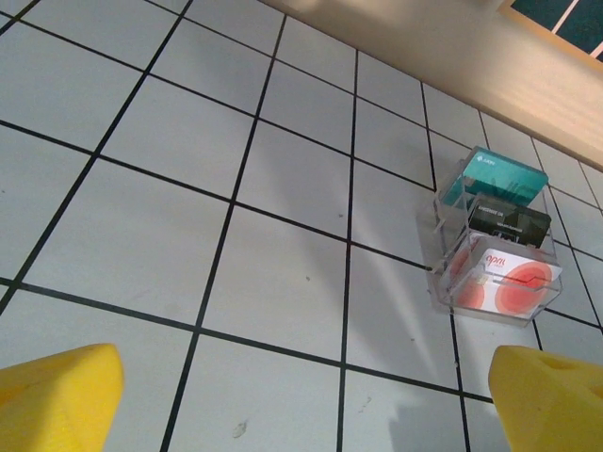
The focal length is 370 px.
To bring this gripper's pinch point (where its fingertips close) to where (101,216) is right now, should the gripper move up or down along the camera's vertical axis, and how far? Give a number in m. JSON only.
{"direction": "up", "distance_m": 0.042}

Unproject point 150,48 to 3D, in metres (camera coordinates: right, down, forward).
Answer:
(-0.134, -0.161, 0.330)

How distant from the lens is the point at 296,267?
0.899 feet

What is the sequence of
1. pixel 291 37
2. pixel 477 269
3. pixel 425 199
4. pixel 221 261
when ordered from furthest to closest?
1. pixel 291 37
2. pixel 425 199
3. pixel 477 269
4. pixel 221 261

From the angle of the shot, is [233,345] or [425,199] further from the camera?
[425,199]

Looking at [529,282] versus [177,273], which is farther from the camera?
[529,282]

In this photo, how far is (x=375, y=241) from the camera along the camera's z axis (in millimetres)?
319

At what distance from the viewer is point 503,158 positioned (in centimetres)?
31.5

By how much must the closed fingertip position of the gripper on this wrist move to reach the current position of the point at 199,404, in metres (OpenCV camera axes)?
(-0.057, 0.063, 0.110)

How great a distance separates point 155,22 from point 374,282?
0.315 m

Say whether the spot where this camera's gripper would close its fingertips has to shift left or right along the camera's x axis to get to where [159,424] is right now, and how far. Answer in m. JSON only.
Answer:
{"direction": "left", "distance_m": 0.074}

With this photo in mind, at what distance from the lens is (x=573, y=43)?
0.484m

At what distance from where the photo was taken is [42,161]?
0.783 ft

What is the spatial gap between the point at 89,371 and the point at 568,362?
105mm

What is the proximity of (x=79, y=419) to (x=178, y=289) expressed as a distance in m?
0.156

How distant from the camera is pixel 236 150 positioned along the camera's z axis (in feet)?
1.015

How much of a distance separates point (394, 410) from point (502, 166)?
0.717 ft

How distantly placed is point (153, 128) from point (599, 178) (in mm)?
653

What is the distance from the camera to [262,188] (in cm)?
29.9

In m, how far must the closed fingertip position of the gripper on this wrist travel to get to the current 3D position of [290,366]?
0.151

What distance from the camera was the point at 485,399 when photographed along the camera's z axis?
0.281 metres

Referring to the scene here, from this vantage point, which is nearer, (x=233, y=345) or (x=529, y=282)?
(x=233, y=345)

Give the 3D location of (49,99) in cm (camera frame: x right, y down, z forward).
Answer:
(-17.9, -9.2, 26.4)

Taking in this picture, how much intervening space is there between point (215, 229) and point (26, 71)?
180 millimetres

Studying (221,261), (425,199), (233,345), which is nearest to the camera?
(233,345)

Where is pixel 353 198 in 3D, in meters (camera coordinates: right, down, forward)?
(0.049, -0.027, 0.336)

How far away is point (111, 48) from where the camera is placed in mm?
313
